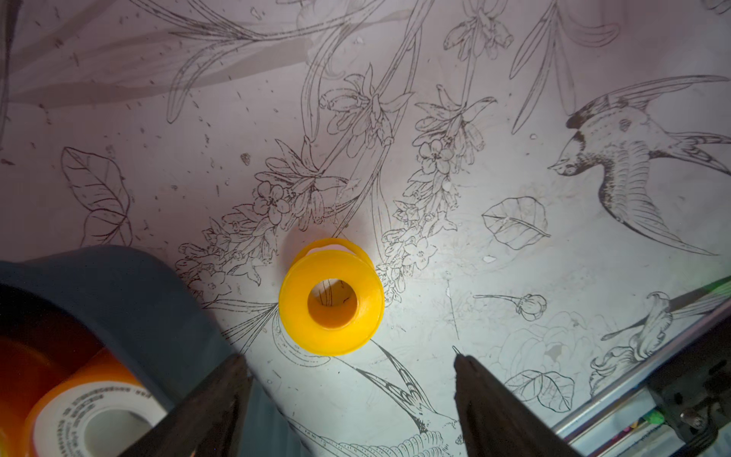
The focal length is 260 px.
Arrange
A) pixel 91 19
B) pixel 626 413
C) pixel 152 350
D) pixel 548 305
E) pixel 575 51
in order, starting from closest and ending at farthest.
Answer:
pixel 152 350, pixel 91 19, pixel 575 51, pixel 548 305, pixel 626 413

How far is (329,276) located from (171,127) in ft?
0.375

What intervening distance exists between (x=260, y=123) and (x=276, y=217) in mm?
50

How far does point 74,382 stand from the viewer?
0.105m

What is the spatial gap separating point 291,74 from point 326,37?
0.027 m

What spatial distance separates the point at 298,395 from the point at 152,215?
5.53 inches

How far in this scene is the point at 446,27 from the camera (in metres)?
0.142

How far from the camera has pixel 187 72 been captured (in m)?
0.135

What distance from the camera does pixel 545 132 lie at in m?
0.158

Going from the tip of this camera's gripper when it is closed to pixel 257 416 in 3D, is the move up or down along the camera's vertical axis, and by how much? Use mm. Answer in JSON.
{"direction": "down", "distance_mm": 51}

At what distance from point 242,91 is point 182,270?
103 mm

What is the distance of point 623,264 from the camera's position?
0.589 feet

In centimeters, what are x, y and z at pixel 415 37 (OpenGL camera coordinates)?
(3.3, 9.7, -14.2)

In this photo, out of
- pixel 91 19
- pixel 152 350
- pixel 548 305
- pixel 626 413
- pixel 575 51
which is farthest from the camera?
pixel 626 413

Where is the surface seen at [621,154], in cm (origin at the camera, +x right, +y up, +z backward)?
(17.2, 4.2, -16.5)

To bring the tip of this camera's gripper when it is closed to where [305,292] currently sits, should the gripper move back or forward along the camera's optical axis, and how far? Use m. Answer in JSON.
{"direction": "forward", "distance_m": 0.041}

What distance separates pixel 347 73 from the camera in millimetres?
142

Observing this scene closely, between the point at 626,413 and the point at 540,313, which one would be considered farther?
the point at 626,413

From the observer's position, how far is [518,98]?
0.500 ft

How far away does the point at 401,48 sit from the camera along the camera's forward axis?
14.2cm

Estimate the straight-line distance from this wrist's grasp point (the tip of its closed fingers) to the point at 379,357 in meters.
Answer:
0.089

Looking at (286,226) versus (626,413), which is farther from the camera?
(626,413)

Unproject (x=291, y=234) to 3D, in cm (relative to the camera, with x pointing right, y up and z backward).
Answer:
(-3.8, -0.6, -15.6)

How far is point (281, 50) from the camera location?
0.137 m

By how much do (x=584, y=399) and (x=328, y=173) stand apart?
253 millimetres

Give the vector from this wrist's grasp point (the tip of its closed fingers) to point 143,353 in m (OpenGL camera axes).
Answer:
(-0.080, 0.004, -0.001)

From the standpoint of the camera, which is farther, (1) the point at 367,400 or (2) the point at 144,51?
(1) the point at 367,400
